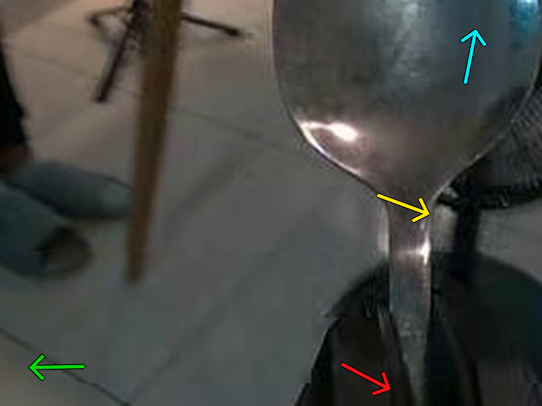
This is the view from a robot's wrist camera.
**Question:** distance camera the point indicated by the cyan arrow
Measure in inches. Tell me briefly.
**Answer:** Roughly 4.4 inches from the viewpoint.

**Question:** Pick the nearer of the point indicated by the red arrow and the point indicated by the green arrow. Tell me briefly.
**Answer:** Looks like the point indicated by the red arrow.

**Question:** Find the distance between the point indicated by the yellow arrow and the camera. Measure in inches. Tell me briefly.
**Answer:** 4.6 inches, roughly.

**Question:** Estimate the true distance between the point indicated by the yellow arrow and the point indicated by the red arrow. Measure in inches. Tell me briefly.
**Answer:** Somewhere around 1.6 inches.

